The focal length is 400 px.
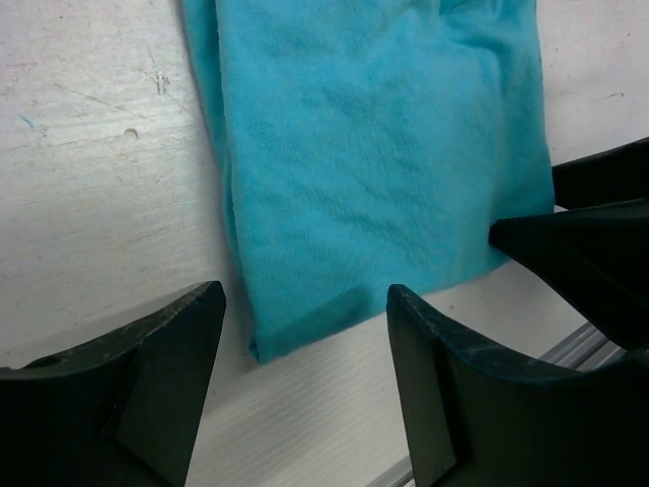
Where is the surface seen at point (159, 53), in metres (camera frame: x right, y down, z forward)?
(-0.053, -0.066, 0.134)

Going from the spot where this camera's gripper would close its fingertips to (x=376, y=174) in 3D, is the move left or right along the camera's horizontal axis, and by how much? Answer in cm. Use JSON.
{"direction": "right", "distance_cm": 2.9}

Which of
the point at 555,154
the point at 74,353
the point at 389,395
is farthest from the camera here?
the point at 555,154

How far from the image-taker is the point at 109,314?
0.14 metres

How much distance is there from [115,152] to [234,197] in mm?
42

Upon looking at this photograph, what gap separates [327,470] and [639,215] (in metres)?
0.17

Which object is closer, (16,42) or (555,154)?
(16,42)

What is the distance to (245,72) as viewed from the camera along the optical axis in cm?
12.8

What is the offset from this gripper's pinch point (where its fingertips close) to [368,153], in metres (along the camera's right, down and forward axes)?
(0.026, -0.054, 0.008)

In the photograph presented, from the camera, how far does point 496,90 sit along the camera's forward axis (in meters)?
0.19

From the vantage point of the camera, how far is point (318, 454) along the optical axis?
18.6 centimetres

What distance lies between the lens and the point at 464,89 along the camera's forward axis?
0.587ft

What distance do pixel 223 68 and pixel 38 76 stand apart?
2.16 inches

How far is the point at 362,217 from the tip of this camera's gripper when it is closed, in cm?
3.9

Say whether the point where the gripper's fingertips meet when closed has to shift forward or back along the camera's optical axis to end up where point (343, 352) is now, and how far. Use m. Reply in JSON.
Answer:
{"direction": "forward", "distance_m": 0.037}

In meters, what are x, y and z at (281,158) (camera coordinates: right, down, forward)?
(-0.012, -0.031, 0.139)

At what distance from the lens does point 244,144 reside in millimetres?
131

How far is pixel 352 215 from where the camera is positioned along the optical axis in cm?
15.8

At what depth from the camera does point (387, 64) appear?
0.507ft

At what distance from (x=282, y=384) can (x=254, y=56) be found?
129 millimetres

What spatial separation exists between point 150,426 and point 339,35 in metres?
0.14

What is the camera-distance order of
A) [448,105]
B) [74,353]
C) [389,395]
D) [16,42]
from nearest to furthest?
[74,353], [16,42], [448,105], [389,395]

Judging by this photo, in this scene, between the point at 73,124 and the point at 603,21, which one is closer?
the point at 73,124

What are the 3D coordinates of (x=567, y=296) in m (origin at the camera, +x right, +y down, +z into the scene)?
(0.120, 0.024, 0.188)

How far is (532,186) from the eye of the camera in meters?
0.21

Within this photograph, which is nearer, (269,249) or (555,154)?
(269,249)

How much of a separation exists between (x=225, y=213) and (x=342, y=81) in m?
0.07
